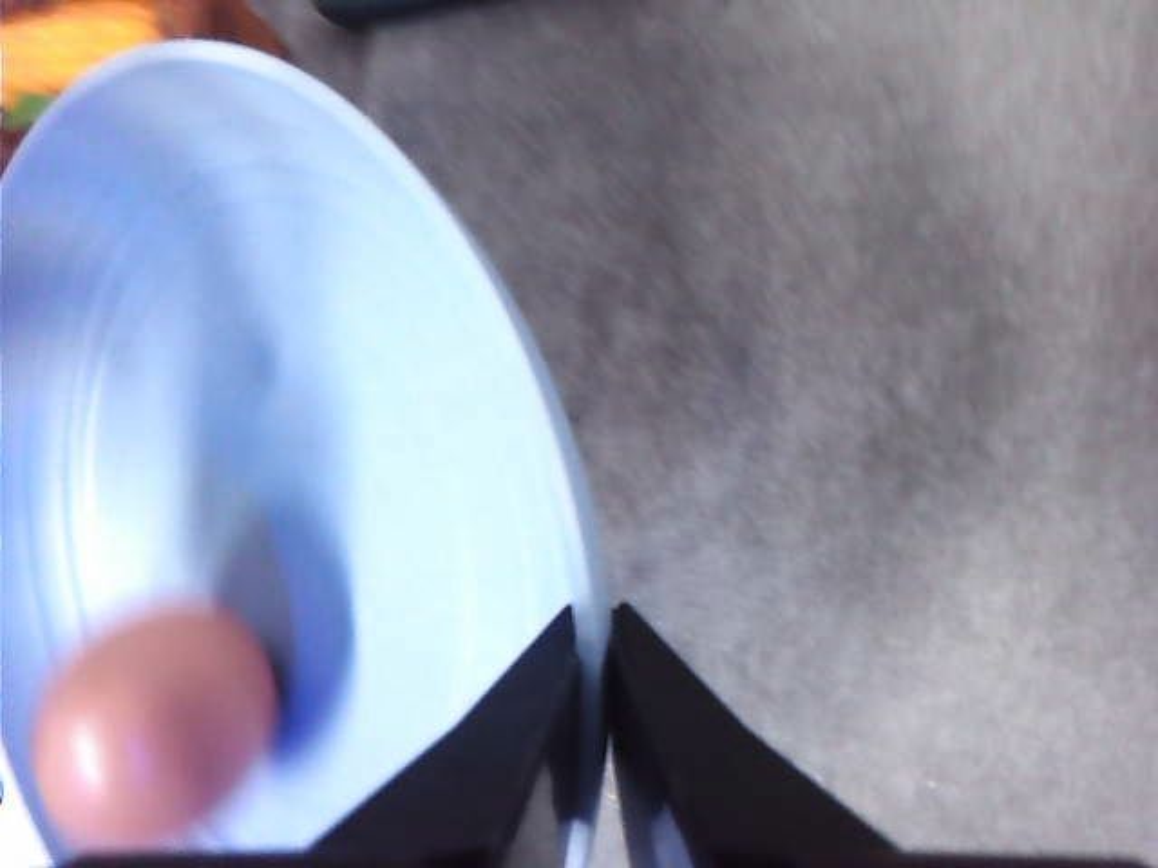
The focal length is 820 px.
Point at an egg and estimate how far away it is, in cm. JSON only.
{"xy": [154, 724], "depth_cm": 16.0}
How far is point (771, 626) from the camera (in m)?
0.20
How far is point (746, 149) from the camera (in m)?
0.21
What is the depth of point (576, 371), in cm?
23.5
